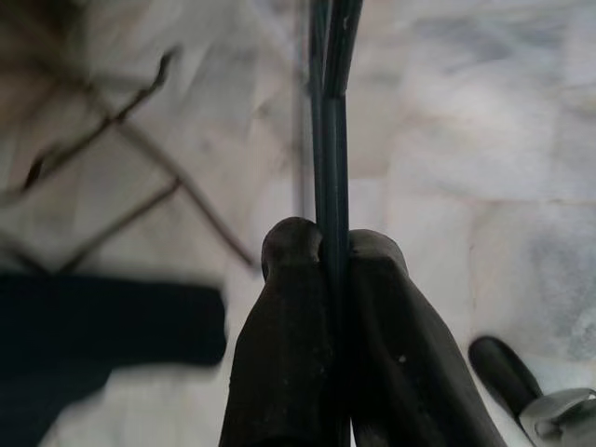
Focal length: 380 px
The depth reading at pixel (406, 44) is 79.2 cm.
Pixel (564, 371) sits 58.4 cm from the camera.
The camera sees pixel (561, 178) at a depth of 63.0 cm.
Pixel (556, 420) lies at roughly 40.1 cm from the camera.
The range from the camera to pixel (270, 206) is 82.6 cm.
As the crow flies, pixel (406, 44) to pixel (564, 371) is 67.0 cm.
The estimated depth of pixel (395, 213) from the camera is 72.4 cm.
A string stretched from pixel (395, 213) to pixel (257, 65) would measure 48.4 cm.
